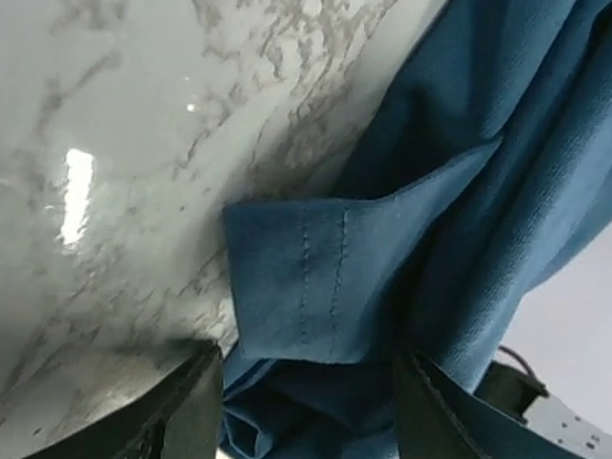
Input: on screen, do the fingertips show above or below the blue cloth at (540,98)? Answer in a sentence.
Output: The fingertips appear below the blue cloth at (540,98) in the picture.
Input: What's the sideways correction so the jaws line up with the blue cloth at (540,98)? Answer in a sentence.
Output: The left/right displacement of the blue cloth at (540,98) relative to the tool tip is 4.2 cm to the right.
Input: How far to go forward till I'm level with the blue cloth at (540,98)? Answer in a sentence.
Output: In the pointing direction, the distance still to close between the jaws and the blue cloth at (540,98) is 1.0 cm.
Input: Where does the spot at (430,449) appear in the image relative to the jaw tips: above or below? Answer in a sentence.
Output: The spot at (430,449) appears below the jaw tips in the image.
